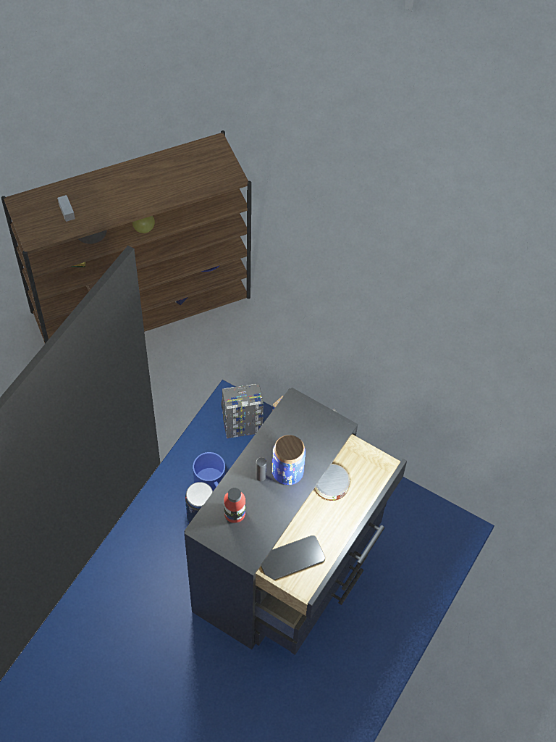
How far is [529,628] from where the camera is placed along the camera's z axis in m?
4.09

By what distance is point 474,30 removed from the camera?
5533 millimetres

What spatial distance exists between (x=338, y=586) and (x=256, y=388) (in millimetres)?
593

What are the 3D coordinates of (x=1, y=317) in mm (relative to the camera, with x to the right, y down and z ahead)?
(-1040, -200, 4679)

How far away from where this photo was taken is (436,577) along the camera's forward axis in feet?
10.80

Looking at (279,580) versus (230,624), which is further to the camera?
(230,624)

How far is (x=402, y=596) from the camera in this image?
128.40 inches

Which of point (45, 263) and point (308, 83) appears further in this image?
point (308, 83)

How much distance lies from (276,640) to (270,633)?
0.085ft

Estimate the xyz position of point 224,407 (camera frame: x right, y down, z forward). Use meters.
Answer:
(-0.148, 0.100, 3.413)

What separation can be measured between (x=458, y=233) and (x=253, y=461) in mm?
2307

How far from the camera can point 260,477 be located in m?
2.85

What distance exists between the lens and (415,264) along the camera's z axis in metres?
4.85

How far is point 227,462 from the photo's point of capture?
345.3cm

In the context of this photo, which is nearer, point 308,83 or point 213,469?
point 213,469

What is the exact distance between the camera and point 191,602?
3.17 metres

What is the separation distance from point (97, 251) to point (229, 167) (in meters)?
0.53
